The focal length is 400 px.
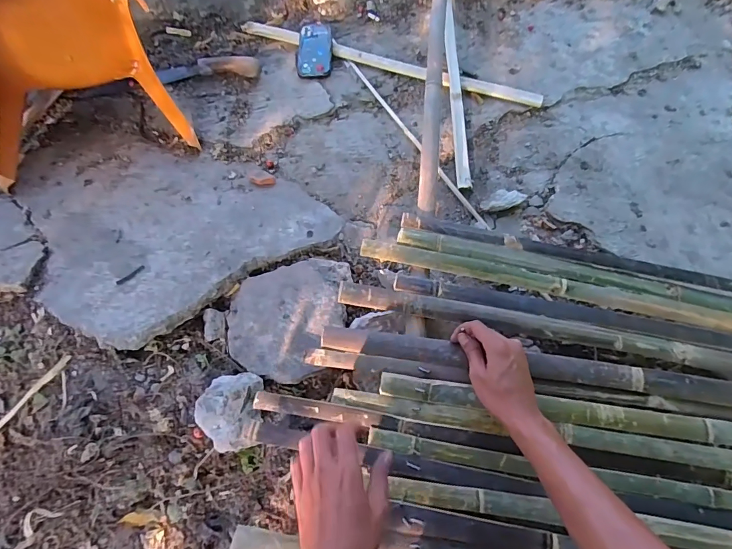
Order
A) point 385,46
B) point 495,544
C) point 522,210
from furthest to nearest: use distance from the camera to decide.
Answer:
point 385,46
point 522,210
point 495,544

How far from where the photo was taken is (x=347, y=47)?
1.026 metres

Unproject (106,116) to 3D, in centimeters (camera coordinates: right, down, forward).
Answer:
(-60.1, -36.6, 93.1)

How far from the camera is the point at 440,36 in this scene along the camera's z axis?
90.0 centimetres

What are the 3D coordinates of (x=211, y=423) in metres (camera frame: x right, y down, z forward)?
(-0.214, 0.207, 0.559)

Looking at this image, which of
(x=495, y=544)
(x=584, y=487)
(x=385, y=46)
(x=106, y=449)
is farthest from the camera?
(x=385, y=46)

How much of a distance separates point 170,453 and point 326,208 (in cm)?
49.2

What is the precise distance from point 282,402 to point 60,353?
352 millimetres

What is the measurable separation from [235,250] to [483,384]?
470 millimetres

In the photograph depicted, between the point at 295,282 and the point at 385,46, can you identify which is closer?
the point at 295,282

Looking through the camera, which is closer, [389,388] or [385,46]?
[389,388]

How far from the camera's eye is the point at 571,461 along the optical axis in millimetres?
424

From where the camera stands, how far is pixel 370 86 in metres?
0.980

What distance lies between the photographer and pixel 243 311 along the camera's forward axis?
675 millimetres

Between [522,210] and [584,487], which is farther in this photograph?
[522,210]

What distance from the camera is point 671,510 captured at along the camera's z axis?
508mm

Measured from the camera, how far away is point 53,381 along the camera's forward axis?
1.920 feet

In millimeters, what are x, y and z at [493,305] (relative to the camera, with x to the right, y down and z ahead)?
(197, 49, 620)

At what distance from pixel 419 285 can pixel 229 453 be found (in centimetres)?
37.6

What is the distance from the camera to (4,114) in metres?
0.772

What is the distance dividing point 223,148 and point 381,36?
1.779 ft

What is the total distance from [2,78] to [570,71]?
4.010ft

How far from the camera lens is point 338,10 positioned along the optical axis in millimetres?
1111
